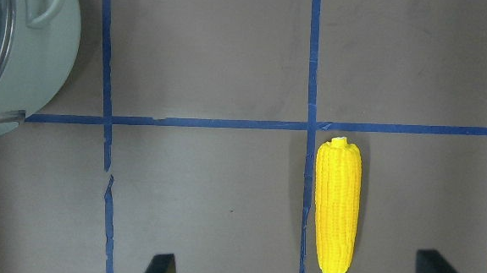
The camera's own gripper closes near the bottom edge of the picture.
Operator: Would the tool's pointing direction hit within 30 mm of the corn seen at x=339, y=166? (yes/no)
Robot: no
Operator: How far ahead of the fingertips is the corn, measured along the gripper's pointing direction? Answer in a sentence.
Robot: Along the gripper's pointing direction, the corn lies ahead of the fingertips by 265 mm.
